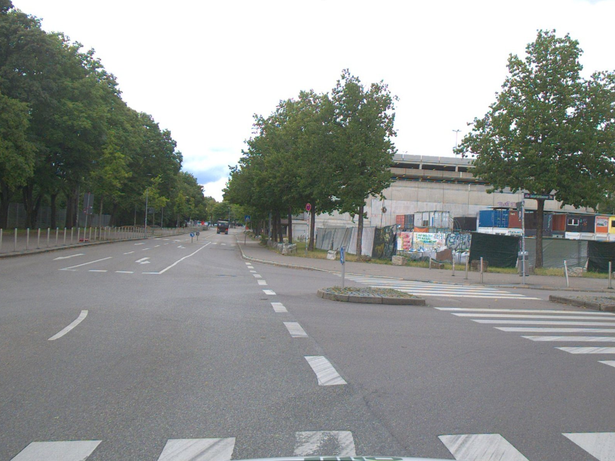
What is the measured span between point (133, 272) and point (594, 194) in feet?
66.4

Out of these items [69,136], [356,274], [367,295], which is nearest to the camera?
[367,295]

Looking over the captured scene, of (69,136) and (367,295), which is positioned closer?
(367,295)

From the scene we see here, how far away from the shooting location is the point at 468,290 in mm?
19312

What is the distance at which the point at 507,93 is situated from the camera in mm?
31092

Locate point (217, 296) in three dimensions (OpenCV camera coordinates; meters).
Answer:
(-2.08, 1.46, 14.40)

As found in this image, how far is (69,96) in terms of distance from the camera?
45055 millimetres

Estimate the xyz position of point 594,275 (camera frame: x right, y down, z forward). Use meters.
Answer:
(12.99, 1.93, 27.85)

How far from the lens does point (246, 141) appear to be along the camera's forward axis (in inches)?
2044

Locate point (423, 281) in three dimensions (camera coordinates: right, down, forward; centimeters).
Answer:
(425, 177, 2275)

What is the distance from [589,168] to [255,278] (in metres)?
16.9

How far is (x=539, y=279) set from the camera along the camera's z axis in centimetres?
2433

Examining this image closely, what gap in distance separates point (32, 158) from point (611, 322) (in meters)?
32.8

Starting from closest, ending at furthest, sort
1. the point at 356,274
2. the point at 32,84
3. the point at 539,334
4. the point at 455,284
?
the point at 539,334, the point at 455,284, the point at 356,274, the point at 32,84

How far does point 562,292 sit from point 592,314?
683cm

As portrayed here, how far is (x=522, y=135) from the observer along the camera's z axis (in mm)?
28563

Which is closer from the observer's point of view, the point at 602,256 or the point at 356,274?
the point at 356,274

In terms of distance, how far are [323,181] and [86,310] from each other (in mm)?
26084

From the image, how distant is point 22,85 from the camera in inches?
1628

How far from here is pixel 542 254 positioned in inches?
1221

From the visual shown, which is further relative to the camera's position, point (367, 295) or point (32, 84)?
point (32, 84)

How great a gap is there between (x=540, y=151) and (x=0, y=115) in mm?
29149

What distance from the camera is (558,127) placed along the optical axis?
2797cm
